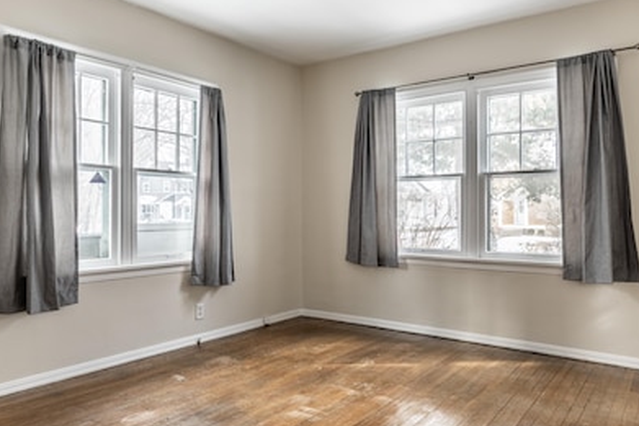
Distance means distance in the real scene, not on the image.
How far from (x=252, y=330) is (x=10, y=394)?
2280 mm

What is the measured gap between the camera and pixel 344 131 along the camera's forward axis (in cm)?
552

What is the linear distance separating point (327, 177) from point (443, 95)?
4.89 feet

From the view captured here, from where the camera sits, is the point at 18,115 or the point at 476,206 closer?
the point at 18,115

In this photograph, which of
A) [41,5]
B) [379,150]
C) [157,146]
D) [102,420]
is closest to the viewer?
[102,420]

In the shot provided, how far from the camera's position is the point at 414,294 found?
16.6 feet

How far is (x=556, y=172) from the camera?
14.1 feet

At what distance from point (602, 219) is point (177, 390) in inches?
130

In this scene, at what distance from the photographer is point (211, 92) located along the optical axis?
4.66 metres

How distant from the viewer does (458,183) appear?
4824mm

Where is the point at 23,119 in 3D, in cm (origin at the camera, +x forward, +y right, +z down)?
(326, -192, -60)

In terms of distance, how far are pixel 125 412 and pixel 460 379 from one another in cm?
223

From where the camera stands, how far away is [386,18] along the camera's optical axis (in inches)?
177

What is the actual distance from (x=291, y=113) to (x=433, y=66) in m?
1.62

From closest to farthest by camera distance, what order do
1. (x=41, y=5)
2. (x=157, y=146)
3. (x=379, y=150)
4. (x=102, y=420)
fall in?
(x=102, y=420) → (x=41, y=5) → (x=157, y=146) → (x=379, y=150)

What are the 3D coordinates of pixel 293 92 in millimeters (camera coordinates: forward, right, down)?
(5761, -298, -1356)

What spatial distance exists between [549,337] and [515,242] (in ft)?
2.70

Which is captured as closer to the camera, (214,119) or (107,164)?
(107,164)

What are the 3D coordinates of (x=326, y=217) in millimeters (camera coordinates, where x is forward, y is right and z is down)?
(5677, 66, 53)

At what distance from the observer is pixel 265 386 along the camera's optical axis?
3.49 metres

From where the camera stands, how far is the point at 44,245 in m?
3.35

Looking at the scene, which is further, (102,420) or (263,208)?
(263,208)

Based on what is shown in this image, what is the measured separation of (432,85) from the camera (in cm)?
493
